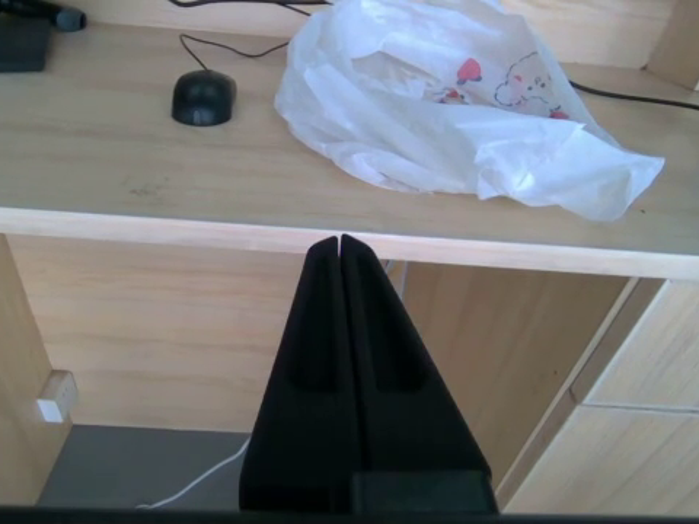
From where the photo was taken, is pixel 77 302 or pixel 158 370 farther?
pixel 158 370

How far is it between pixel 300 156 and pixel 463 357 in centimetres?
36.1

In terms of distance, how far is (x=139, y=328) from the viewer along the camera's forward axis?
0.948m

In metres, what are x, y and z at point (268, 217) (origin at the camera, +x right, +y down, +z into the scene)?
(-0.048, -0.026, 0.278)

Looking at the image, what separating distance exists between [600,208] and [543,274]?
0.187m

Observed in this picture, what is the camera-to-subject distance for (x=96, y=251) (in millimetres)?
837

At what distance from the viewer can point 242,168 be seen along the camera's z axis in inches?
13.00

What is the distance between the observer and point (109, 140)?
0.347 m

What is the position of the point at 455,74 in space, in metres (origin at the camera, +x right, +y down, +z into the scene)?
(0.112, -0.200, 0.523)

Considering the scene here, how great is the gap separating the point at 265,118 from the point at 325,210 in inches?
6.53

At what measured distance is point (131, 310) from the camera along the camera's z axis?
3.023ft

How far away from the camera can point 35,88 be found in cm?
42.2

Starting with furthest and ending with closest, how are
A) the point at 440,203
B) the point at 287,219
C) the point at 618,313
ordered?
the point at 618,313 > the point at 440,203 > the point at 287,219

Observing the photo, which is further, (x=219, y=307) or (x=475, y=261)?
(x=219, y=307)

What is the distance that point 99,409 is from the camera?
1.102m

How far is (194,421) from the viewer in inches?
44.88

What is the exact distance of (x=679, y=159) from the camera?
0.442 m

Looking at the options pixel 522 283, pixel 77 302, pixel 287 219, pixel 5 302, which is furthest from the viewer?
pixel 77 302

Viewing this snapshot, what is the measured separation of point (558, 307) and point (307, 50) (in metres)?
0.294

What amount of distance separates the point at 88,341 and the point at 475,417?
814mm

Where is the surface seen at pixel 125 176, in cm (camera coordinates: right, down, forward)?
(-14.8, -5.6, 30.3)

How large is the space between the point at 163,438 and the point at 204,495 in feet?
0.574

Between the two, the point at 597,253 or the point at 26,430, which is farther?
the point at 26,430
